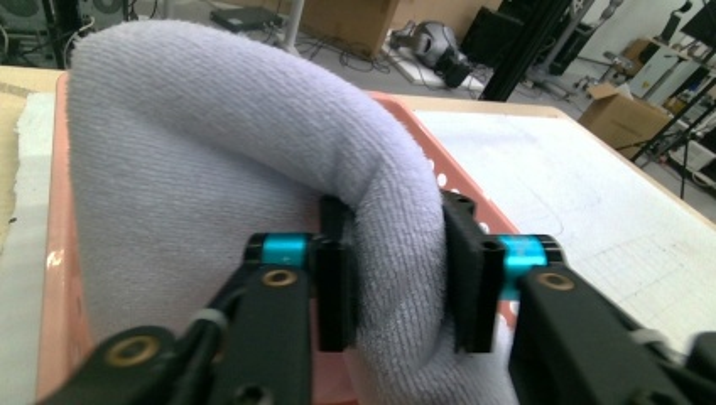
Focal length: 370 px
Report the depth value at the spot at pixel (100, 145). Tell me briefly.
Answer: From the lens, the spot at pixel (100, 145) is about 0.3ft away.
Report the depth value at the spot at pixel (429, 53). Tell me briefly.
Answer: From the lens, the spot at pixel (429, 53) is about 8.2ft away.
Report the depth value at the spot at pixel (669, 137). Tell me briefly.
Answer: From the lens, the spot at pixel (669, 137) is about 8.3ft away.
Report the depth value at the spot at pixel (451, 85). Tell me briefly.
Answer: From the lens, the spot at pixel (451, 85) is about 8.2ft away.
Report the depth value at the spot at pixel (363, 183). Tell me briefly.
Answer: From the lens, the spot at pixel (363, 183) is about 0.3ft away.
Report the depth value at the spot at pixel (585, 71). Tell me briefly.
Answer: From the lens, the spot at pixel (585, 71) is about 13.0ft away.
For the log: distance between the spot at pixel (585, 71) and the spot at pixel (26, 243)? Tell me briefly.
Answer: The distance from the spot at pixel (585, 71) to the spot at pixel (26, 243) is 15.9ft.
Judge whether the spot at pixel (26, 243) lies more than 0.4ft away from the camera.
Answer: Yes
